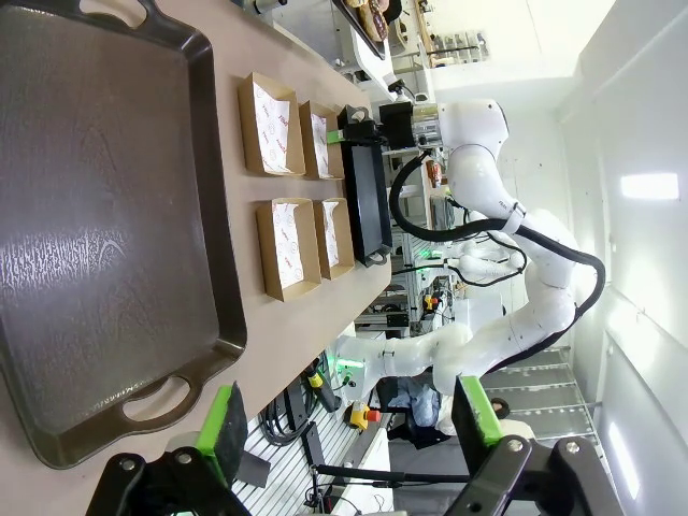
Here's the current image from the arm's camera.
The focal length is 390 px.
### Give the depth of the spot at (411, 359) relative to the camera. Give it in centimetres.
107.0 centimetres.

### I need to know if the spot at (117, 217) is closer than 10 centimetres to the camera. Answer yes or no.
No.

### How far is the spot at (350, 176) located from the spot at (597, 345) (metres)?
4.058 metres.

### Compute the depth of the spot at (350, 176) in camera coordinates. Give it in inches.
34.5 inches.

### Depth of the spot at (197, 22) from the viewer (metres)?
0.407 metres.

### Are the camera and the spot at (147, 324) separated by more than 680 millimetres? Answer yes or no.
No.

